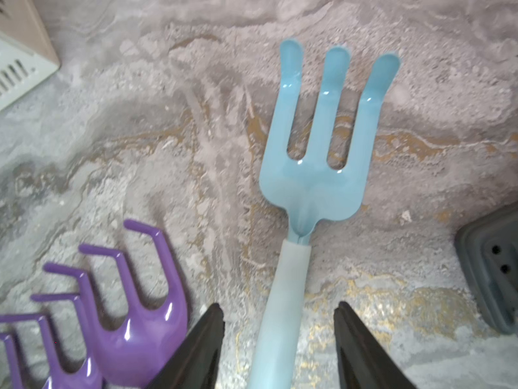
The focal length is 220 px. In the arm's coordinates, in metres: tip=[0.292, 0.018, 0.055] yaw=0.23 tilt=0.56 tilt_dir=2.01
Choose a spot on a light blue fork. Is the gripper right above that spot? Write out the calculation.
Light blue fork: at (318, 192)
Going straight down, the gripper lands at: (289, 289)
Offset right in the picture ~ 0.017 m
Offset up in the picture ~ 0.055 m
Picture right, in the arm's axes = (cos(yaw), sin(yaw)) = (cos(0.23), sin(0.23)) = (0.974, 0.228)
Picture up, in the arm's axes = (-sin(yaw), cos(yaw)) = (-0.228, 0.974)
Move = offset right * picture right + offset up * picture up = 0.017 * (0.974, 0.228) + 0.055 * (-0.228, 0.974) = (0.004, 0.057) m
Goal = tip + move = (0.292, 0.018) + (0.004, 0.057) = (0.296, 0.075) m
Length of the move = sqrt(0.004**2 + 0.057**2) = 0.057 m
Lined up (within 0.02 m)? 0.057 >= 0.02, so no
